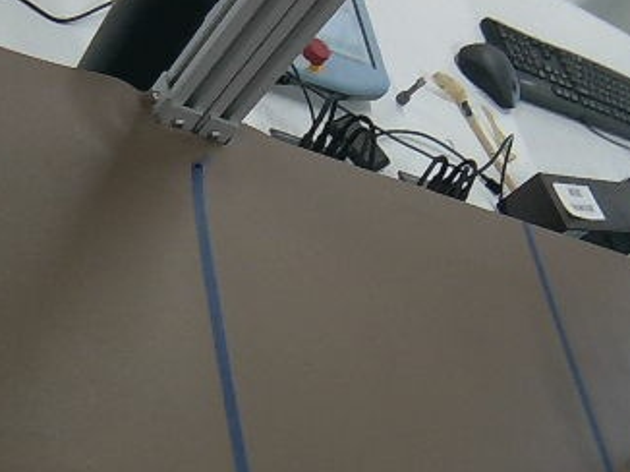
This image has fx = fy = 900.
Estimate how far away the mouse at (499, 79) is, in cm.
113.1
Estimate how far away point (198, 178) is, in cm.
64.5
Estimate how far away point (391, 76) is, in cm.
104.2
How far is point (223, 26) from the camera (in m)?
0.593
